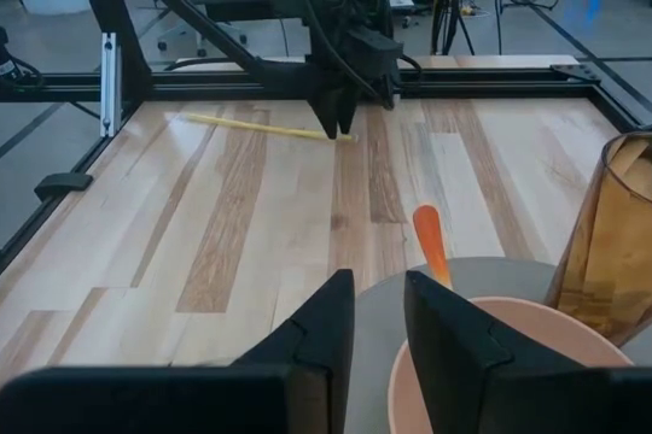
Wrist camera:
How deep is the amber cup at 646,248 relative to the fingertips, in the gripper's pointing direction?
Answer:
10.2 centimetres
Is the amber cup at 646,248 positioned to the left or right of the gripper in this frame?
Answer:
right
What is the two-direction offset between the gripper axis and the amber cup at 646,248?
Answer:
right: 15.9 centimetres, down: 3.5 centimetres
